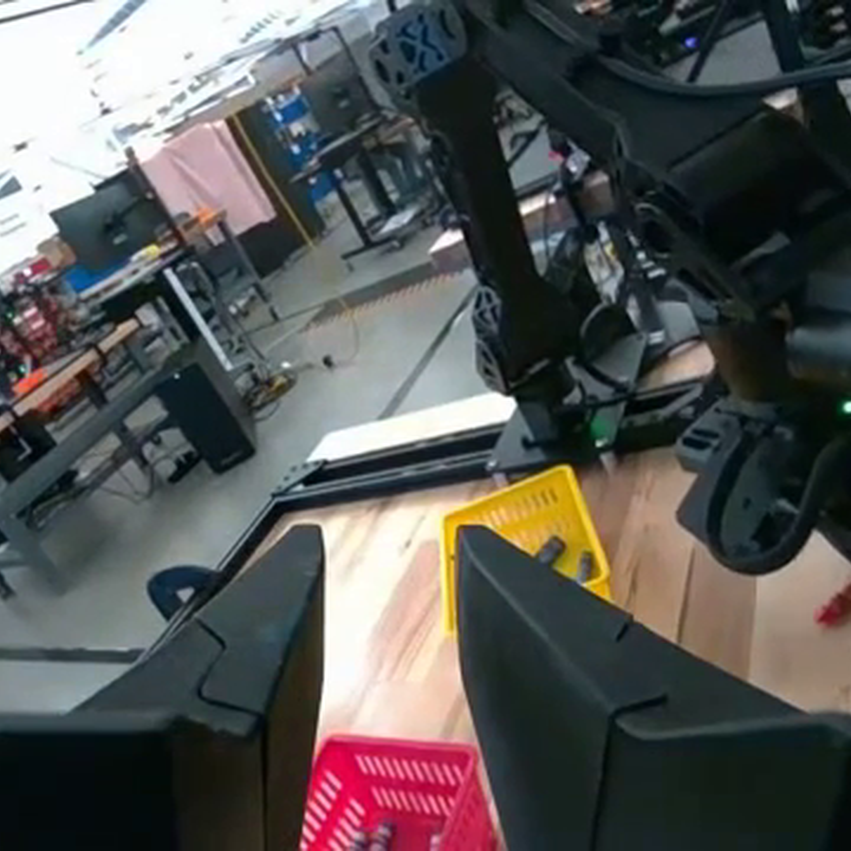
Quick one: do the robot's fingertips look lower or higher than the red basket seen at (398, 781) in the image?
Higher.
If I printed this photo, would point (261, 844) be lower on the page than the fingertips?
Yes.
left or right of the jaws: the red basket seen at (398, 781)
Right.
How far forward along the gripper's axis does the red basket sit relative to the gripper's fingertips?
About 26.0 centimetres.
